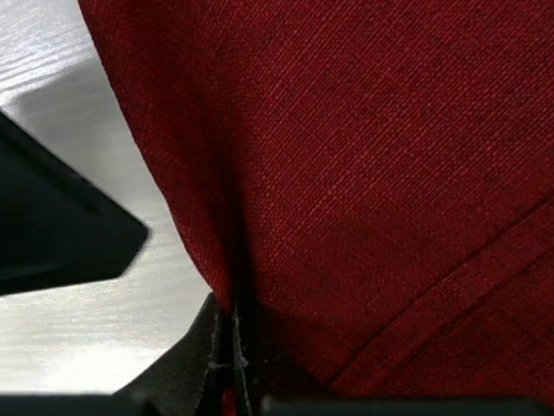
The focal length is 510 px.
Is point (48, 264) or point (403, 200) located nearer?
point (48, 264)

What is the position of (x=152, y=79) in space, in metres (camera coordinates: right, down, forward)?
(-0.032, -0.033, 0.131)

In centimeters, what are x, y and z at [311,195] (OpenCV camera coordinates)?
(0.8, -0.3, 12.3)

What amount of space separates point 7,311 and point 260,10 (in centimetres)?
15.7

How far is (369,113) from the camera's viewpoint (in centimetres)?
11.7

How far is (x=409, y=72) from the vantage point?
0.374 feet

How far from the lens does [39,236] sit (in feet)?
0.292

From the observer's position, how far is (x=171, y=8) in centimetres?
12.8

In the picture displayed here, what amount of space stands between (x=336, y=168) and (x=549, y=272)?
5.1cm

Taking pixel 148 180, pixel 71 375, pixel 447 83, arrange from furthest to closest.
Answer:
1. pixel 71 375
2. pixel 148 180
3. pixel 447 83

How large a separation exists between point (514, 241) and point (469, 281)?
1.3 centimetres

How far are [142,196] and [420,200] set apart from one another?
84mm

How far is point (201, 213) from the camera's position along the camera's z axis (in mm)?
134

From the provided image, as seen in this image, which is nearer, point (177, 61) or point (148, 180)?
point (177, 61)

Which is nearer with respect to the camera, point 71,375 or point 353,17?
point 353,17

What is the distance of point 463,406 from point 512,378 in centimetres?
9.8

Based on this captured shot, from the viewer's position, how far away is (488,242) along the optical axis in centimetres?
11.5

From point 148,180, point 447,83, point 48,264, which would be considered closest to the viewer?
point 48,264

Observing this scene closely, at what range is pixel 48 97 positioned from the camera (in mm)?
162

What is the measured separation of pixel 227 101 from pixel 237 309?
5.3 cm

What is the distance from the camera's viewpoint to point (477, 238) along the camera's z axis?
11.5 centimetres

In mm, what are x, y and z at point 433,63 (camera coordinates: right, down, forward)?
(33, -31, 112)

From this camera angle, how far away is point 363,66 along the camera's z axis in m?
0.116
